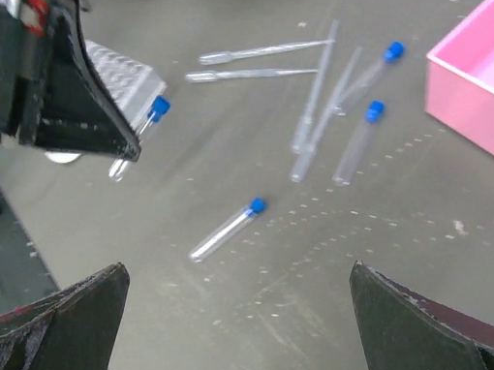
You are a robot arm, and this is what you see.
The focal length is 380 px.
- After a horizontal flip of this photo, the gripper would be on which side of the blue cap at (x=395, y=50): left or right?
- right
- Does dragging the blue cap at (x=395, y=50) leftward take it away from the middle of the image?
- no
